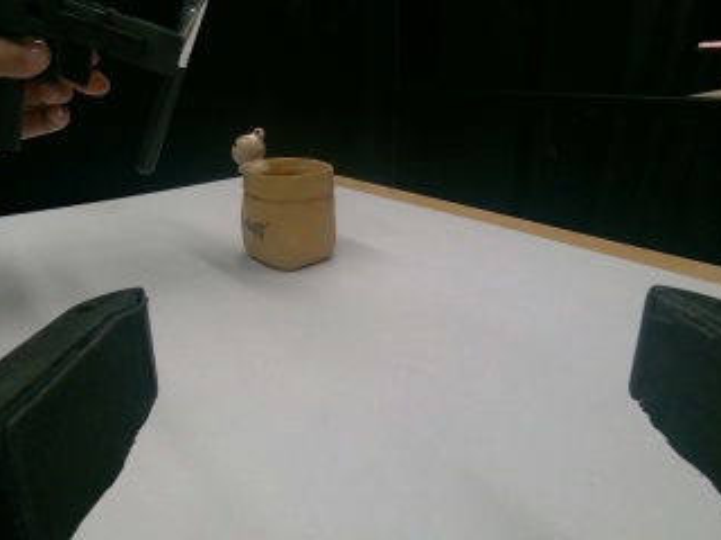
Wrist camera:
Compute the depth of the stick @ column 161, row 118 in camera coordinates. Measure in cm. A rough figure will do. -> 30
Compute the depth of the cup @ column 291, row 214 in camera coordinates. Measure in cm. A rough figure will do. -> 38
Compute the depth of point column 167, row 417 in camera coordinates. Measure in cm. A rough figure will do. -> 23
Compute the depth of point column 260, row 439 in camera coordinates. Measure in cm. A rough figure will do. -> 22
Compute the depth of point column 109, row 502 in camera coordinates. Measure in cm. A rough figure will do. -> 18
